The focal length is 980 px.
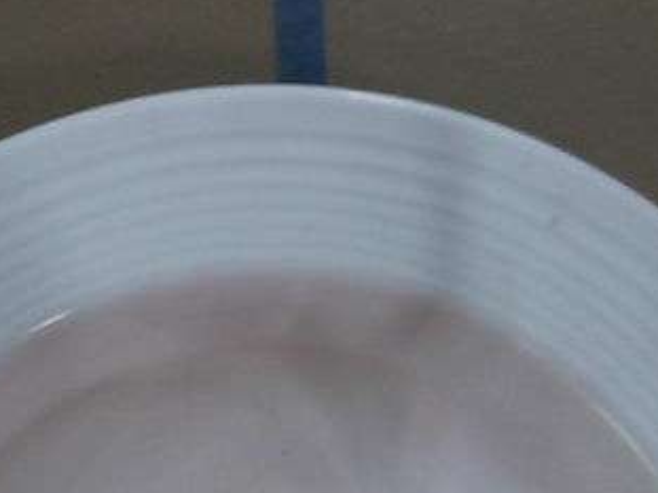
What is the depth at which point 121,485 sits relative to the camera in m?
0.179

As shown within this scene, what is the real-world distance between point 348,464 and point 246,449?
0.74 inches

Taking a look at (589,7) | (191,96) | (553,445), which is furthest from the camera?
(589,7)

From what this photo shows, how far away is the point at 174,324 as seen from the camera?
17.1 centimetres

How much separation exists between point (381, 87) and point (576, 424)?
0.238 ft

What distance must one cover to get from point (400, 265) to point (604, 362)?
3.8cm

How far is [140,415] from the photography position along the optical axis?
17.7cm

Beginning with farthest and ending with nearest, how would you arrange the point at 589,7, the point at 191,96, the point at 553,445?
the point at 589,7, the point at 553,445, the point at 191,96

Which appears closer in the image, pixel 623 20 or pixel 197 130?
pixel 197 130

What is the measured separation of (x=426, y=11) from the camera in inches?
7.81

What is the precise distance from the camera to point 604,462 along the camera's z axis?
18.0 cm

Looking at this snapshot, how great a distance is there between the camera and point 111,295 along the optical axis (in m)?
0.165

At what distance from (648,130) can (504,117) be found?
0.029 meters

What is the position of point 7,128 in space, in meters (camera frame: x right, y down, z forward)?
(-0.063, -0.023, 0.187)

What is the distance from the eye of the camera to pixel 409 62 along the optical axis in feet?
0.650

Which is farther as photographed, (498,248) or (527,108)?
(527,108)

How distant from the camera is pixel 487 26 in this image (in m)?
0.200

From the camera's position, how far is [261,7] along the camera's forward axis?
0.194m

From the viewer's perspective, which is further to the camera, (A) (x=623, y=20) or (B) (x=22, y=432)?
(A) (x=623, y=20)

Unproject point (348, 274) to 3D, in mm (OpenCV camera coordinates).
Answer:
(3, 5, 172)

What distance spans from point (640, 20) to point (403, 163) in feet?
0.228

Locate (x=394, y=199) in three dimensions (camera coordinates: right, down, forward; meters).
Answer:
(0.011, -0.008, 0.169)

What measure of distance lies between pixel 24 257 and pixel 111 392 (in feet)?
0.099
